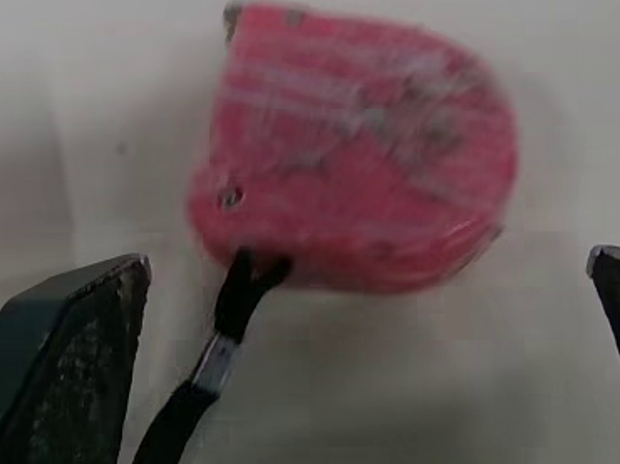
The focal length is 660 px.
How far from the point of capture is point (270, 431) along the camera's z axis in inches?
4.21

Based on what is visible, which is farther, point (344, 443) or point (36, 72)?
point (36, 72)

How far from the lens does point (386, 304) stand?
0.118 meters

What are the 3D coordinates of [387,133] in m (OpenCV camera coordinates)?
(0.014, -0.018, 0.117)

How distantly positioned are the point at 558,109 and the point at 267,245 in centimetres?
7.5

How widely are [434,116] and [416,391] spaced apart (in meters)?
0.048

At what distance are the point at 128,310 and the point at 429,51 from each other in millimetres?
75

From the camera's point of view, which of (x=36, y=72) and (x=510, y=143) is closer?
(x=510, y=143)

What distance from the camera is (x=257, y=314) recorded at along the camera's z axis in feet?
0.379

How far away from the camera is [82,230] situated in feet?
0.396

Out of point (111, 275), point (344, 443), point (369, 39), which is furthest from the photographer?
point (369, 39)

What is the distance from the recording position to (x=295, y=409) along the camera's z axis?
4.28 inches

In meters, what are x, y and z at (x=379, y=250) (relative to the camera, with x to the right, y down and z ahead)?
(0.011, 0.003, 0.105)

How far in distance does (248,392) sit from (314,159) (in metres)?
0.040

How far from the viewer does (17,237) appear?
0.401ft

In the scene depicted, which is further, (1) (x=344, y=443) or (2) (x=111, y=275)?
(1) (x=344, y=443)

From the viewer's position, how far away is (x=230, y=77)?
12.4 cm

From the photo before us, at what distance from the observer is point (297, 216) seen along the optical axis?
107 millimetres

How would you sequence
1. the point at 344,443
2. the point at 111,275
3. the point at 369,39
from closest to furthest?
the point at 111,275, the point at 344,443, the point at 369,39

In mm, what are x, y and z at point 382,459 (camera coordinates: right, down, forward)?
(12, 36, 106)

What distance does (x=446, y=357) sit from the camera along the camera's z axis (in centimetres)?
11.3

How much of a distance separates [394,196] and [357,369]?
30 mm

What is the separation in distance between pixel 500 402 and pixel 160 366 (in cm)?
5.6
